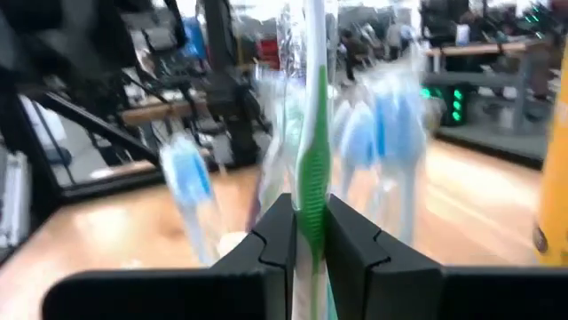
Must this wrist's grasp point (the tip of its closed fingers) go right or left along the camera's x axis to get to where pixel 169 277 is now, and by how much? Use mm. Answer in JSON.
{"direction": "left", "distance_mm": 24}

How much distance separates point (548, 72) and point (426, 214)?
11.661 ft

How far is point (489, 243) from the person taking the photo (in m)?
0.279

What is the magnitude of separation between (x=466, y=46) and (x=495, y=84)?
0.524 meters

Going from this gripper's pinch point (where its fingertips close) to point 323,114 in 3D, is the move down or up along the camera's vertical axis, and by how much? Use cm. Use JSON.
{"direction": "up", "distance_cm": 3.2}

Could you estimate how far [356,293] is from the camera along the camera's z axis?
69 millimetres

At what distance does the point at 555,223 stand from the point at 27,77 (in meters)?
0.394

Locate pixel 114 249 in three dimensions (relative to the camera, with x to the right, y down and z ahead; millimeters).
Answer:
(-213, 115, 361)

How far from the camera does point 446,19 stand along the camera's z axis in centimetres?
345.4

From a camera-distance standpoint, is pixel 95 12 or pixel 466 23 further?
pixel 466 23

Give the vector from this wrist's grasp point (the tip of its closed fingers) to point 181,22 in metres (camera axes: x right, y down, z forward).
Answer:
(-0.098, -0.135, 0.138)

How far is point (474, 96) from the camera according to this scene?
3.336 m

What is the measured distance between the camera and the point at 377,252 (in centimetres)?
6.5

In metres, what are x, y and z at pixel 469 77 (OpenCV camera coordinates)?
(1.996, -0.853, 3.044)

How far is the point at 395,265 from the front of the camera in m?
0.059

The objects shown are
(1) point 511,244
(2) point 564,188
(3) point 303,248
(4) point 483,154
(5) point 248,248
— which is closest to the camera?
(5) point 248,248

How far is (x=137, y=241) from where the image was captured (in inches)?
14.61

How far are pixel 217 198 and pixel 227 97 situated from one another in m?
0.188

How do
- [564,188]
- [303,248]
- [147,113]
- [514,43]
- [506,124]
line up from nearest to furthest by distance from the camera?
[303,248], [564,188], [147,113], [514,43], [506,124]

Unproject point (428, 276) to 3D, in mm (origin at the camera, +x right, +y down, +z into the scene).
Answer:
(21, 17, 41)

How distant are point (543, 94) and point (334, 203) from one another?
3859 mm

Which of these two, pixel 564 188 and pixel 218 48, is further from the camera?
pixel 218 48

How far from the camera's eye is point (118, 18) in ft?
0.693

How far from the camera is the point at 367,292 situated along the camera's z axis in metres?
0.062

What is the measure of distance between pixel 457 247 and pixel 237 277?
31.0 centimetres

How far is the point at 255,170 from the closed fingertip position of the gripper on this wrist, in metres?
0.444

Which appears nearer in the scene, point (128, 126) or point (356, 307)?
point (356, 307)
